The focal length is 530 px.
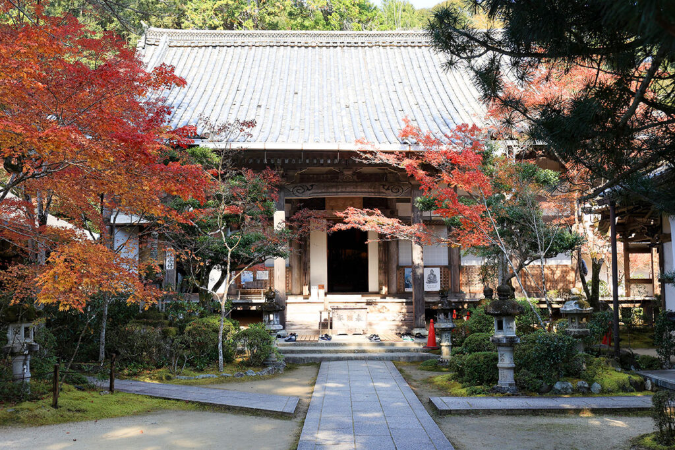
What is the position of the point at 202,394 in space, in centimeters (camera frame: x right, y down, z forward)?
(-210, 264, 819)

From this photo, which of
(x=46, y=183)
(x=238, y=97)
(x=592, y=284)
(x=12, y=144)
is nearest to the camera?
(x=12, y=144)

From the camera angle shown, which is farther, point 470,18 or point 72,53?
point 72,53

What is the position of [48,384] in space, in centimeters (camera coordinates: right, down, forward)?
(-439, 242, 800)

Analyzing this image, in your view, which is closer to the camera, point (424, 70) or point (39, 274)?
point (39, 274)

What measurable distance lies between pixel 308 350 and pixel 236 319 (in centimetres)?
455

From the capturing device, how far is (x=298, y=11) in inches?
1150

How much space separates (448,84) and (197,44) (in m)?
9.51

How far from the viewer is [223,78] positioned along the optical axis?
17.9 metres

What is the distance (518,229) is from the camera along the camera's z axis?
11.3m

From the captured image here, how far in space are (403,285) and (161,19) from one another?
1631cm

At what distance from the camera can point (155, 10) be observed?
7379mm

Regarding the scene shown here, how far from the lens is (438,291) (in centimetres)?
1614

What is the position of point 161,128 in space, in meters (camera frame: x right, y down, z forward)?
(-2.99, -1.64, 8.95)

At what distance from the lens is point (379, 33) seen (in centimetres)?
2000

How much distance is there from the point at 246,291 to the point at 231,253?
217 inches

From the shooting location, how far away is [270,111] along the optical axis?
15469 millimetres

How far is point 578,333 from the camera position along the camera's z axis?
9109 mm

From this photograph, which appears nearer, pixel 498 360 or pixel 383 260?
pixel 498 360

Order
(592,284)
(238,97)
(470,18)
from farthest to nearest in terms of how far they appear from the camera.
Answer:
(238,97)
(592,284)
(470,18)

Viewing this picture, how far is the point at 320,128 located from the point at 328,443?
10.0 metres

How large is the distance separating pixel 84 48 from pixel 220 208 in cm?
362

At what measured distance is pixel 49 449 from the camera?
557 cm
